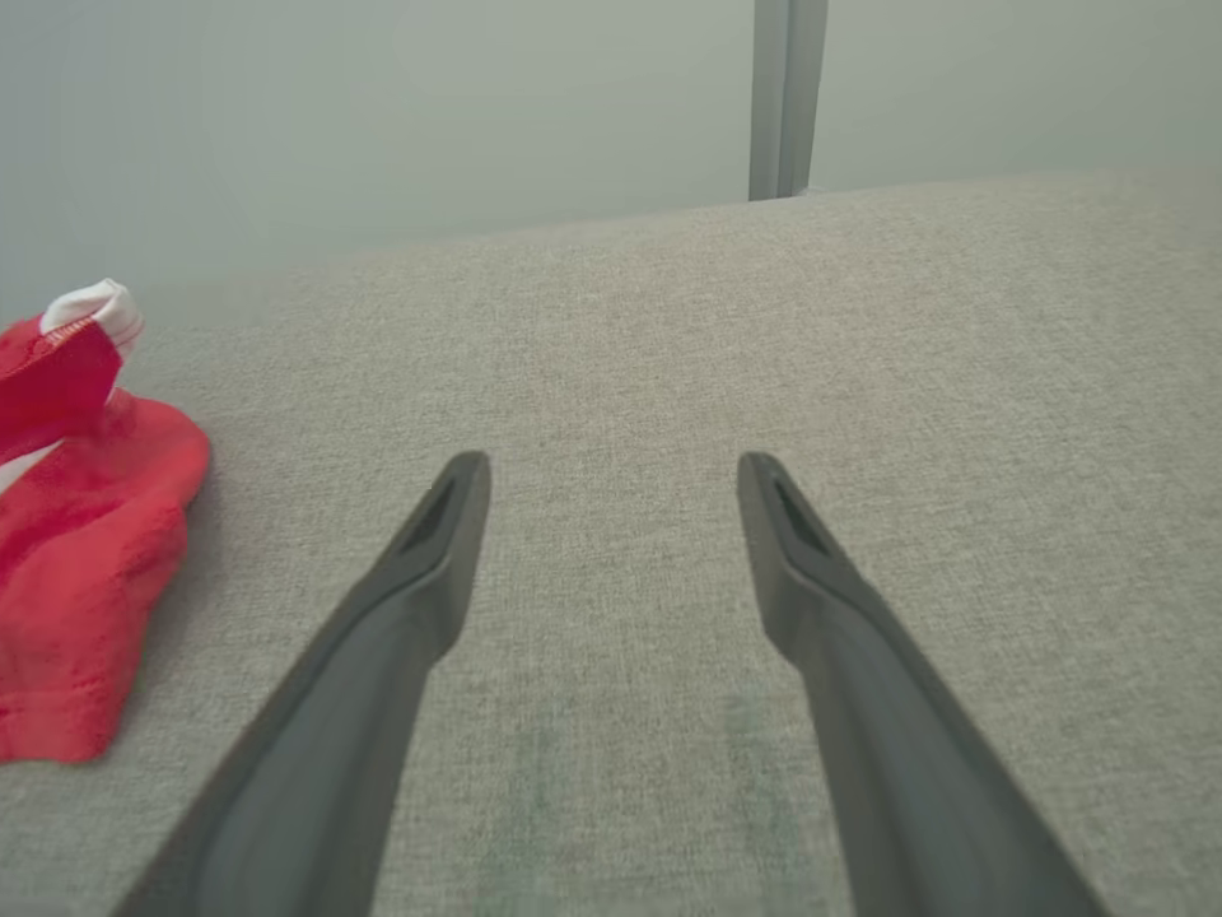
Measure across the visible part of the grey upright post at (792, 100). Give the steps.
Actual size ≈ 5.9 cm
Opposite edges: (752, 99), (817, 101)
Apparent size = √((817 − 752)² + (101 − 99)²) = 65 px
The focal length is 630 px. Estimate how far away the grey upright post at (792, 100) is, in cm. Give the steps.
Distance = focal length × actual size / apparent size = 630 × 5.9 / 65 = 57.2 cm
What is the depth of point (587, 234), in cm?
33.0
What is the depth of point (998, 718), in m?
0.13
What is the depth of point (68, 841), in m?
0.13
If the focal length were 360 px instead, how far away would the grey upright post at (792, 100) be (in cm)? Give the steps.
Distance = focal length × actual size / apparent size = 360 × 5.9 / 65 = 32.7 cm
